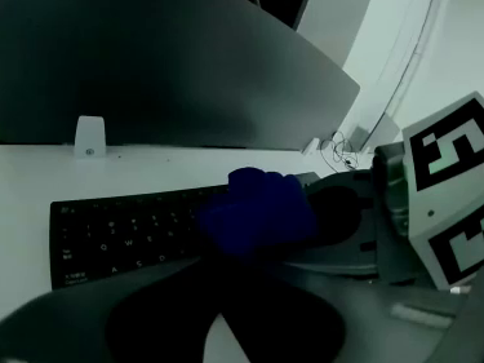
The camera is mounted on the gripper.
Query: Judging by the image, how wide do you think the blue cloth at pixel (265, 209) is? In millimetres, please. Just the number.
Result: 82
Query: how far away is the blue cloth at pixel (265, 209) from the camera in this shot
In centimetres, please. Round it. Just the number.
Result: 13
